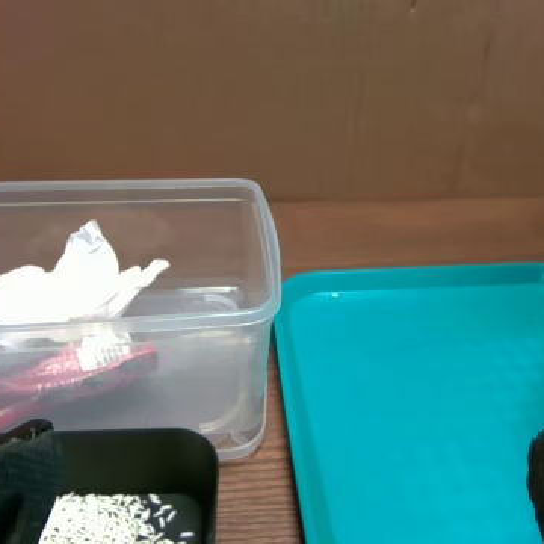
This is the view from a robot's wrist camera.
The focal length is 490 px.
(1) Still short of the teal tray at (445, 360) after the jaws advance 18 inches straight ahead? Answer yes or no.
Solution: No
(2) Still short of the white tissue at (86, 292) after the jaws advance 6 inches straight ahead? Answer yes or no.
Solution: Yes
(3) Side offset from my fingertips to the teal tray at (445, 360)?
Solution: 4.4 inches to the right, more or less.
